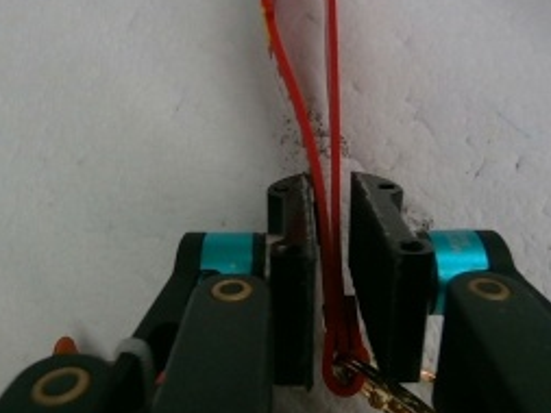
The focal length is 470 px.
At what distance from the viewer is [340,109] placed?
0.120 metres

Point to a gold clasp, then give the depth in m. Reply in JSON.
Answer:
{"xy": [386, 398], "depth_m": 0.084}

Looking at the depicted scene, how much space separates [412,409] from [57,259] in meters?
0.088

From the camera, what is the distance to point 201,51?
0.124m

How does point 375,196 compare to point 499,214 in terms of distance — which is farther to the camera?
point 499,214

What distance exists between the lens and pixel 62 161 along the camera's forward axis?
0.397ft

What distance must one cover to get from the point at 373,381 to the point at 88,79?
0.332 feet

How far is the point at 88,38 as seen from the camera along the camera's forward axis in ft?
0.412

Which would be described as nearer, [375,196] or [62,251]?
[375,196]

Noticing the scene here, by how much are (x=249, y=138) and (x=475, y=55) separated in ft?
0.205

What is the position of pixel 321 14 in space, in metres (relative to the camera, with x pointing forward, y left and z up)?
(0.124, -0.012, 0.051)

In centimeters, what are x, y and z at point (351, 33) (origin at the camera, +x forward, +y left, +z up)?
(12.3, -2.0, 4.5)

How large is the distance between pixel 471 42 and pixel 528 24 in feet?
0.052

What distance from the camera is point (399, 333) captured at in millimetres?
77

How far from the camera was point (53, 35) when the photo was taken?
0.414 feet

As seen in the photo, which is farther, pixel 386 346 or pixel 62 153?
pixel 62 153

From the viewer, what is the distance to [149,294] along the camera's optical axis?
0.115 meters

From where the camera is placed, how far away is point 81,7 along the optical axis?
12.7cm
